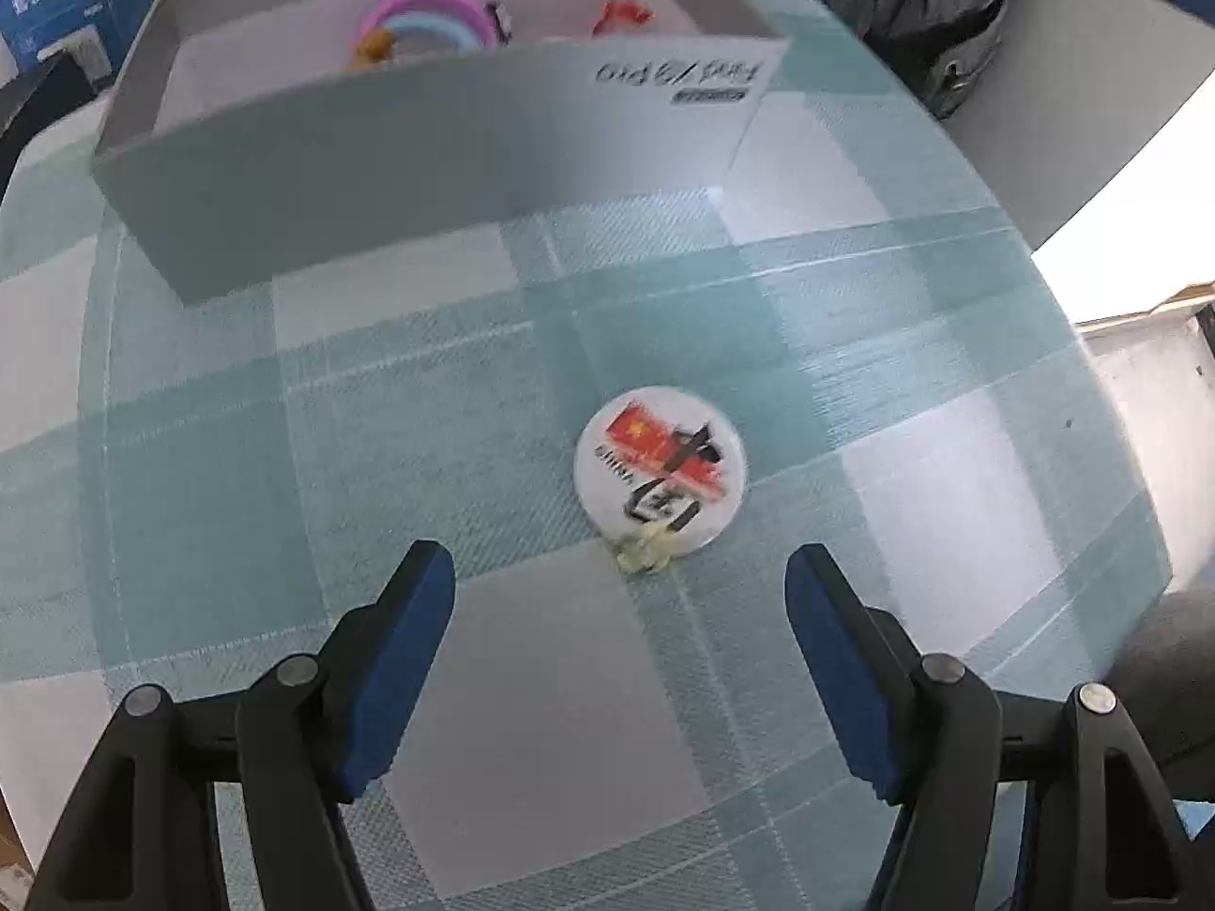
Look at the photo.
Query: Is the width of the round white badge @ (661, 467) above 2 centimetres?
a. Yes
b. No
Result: a
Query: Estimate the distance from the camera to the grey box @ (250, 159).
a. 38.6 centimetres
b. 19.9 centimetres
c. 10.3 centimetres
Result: c
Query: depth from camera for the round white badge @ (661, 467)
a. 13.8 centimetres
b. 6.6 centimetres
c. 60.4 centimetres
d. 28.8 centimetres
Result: a
